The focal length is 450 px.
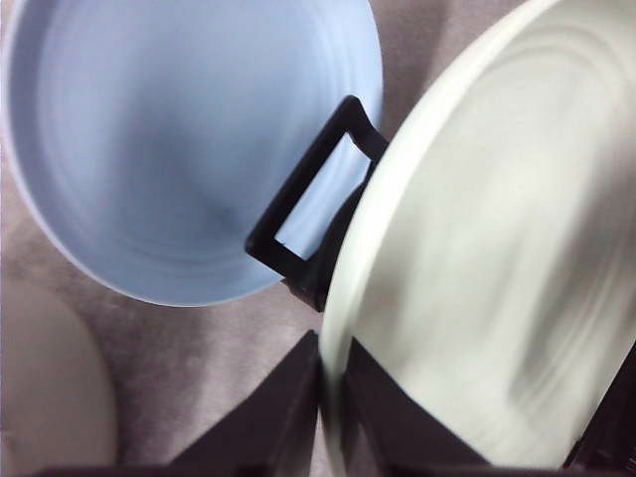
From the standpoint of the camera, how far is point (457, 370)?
17.0cm

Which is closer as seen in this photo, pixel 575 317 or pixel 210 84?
pixel 575 317

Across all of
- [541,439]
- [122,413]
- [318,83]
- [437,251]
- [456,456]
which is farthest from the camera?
[122,413]

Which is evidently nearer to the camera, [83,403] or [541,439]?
[541,439]

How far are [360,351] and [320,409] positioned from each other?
0.017 meters

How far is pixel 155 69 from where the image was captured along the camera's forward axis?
213 millimetres

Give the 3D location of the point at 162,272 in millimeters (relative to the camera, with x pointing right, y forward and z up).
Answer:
(-86, 237, -19)

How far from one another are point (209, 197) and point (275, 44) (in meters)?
0.092

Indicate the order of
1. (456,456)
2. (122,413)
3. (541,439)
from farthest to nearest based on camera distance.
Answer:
(122,413) → (541,439) → (456,456)

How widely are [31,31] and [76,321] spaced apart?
21.4 centimetres

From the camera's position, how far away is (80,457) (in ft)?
0.836

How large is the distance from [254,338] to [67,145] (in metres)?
0.167

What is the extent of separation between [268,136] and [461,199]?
0.512 ft

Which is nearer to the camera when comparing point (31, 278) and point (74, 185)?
point (74, 185)

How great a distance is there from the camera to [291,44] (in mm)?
251

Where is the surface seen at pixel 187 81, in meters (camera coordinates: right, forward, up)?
(-0.070, 0.226, 0.078)

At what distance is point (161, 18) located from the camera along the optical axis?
205 millimetres

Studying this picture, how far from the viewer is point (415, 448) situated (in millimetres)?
71

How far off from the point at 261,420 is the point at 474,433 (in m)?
0.130

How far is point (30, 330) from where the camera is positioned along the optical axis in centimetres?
27.9

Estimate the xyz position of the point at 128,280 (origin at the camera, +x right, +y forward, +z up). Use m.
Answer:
(-0.097, 0.222, -0.021)

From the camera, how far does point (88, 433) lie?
0.869ft

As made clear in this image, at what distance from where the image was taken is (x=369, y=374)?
98 millimetres
